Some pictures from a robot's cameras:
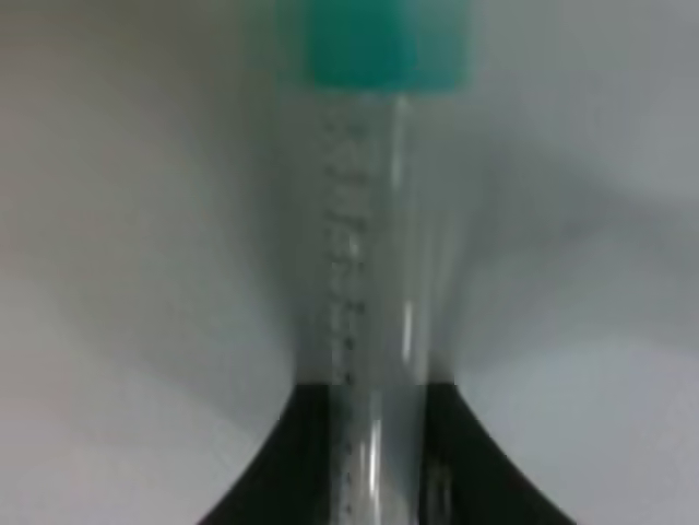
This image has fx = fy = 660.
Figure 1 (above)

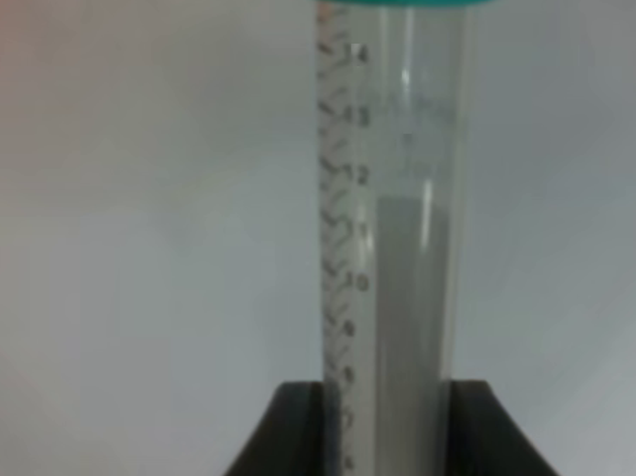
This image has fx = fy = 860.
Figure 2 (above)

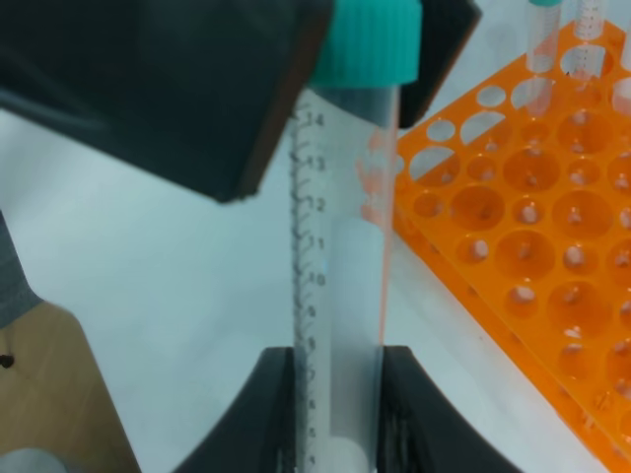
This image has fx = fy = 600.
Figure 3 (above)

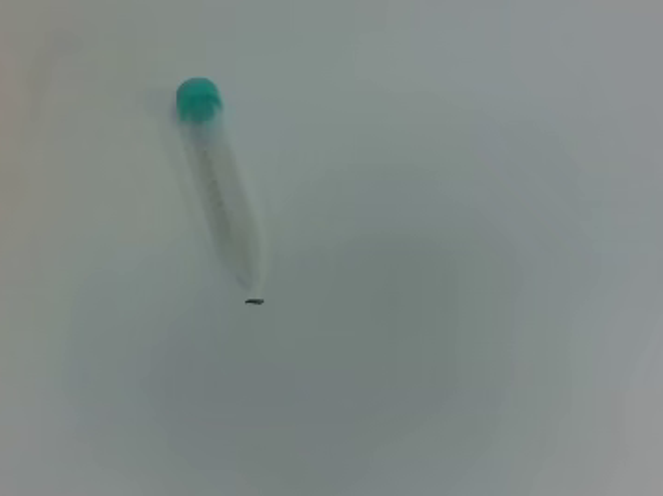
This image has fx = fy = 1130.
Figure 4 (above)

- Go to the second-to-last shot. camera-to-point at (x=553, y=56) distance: 14.1 inches
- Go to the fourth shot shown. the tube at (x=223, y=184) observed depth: 19.9 inches
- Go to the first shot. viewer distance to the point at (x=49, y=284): 4.5 inches
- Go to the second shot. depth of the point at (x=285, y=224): 11.9 inches
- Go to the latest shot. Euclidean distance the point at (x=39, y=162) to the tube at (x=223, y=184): 3.4 inches
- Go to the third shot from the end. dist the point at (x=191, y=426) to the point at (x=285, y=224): 3.1 inches
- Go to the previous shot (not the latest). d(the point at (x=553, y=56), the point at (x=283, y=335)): 9.2 inches
